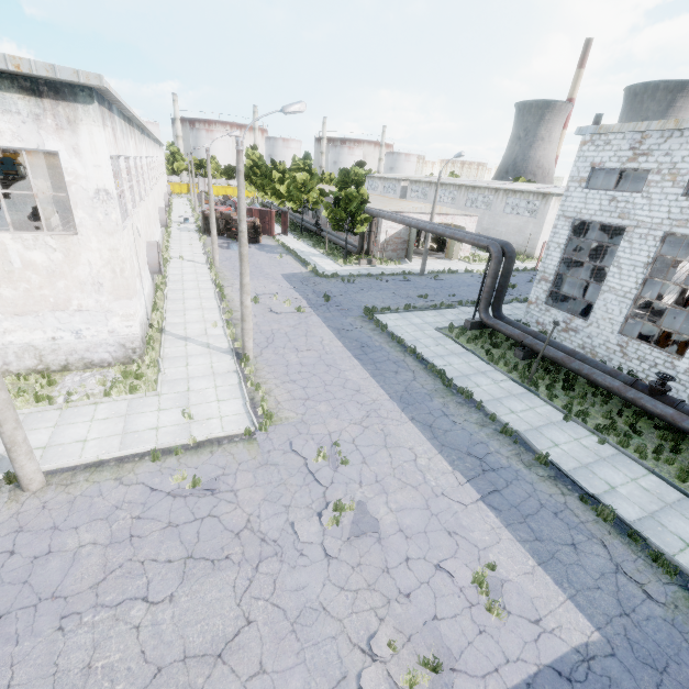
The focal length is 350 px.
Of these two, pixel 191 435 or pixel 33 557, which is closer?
pixel 33 557

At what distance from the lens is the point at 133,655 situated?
6364mm

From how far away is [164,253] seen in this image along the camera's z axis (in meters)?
31.7

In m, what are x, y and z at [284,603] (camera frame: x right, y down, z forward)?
(-1.26, 5.40, 7.33)

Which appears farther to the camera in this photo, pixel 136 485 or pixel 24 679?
pixel 136 485

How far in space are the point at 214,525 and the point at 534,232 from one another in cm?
4961

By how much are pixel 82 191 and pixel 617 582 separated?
19.2 meters

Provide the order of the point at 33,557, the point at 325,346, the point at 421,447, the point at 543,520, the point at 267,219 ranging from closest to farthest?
the point at 33,557 < the point at 543,520 < the point at 421,447 < the point at 325,346 < the point at 267,219

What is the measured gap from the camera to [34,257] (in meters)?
12.2

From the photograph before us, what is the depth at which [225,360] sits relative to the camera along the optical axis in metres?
15.9

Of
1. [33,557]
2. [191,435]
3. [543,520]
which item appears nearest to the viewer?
[33,557]

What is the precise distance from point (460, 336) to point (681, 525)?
12.5m

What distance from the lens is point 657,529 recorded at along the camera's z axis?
981 centimetres

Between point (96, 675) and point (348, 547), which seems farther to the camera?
point (348, 547)

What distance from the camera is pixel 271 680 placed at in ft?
20.4

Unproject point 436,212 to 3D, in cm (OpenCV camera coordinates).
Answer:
(1005, -1440, 3836)

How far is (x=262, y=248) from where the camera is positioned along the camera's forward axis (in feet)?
125

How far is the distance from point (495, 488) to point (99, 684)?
9.94m

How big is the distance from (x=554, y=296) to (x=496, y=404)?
1285cm

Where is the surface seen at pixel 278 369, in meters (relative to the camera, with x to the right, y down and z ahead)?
(-2.96, 1.12, 15.73)

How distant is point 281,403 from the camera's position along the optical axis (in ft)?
44.3

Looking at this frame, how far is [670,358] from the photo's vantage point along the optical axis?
16.4m

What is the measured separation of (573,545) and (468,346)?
11768mm
